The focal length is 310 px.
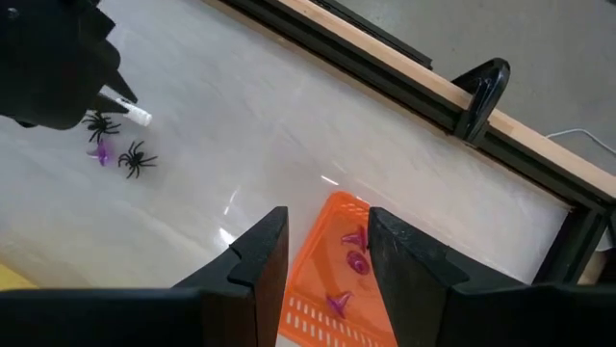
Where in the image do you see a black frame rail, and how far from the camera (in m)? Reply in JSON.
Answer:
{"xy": [397, 88], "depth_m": 0.276}

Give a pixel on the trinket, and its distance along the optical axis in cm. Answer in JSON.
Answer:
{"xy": [138, 115], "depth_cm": 27.7}

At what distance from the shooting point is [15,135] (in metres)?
0.276

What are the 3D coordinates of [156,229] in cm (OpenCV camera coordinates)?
(-13.3, 5.2, 27.8)

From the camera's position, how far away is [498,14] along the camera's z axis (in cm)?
113.8

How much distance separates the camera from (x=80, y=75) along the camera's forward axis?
135 millimetres

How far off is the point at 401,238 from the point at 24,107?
15.3cm

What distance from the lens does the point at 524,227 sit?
288 millimetres

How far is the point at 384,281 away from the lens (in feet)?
0.301

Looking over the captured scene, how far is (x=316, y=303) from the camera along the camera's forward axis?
0.276 meters

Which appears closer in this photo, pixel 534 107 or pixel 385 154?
pixel 385 154

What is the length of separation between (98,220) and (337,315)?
22.8cm

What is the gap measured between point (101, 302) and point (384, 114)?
278 mm

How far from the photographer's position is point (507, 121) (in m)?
0.286

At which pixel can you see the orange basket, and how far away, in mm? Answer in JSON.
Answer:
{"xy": [331, 288], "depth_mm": 278}

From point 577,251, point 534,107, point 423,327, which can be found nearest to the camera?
point 423,327

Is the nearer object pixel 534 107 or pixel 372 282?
pixel 372 282

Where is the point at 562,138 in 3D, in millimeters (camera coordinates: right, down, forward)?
(938, -120, 1130)

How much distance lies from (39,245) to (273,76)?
256 mm

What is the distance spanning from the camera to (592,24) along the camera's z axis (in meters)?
1.151
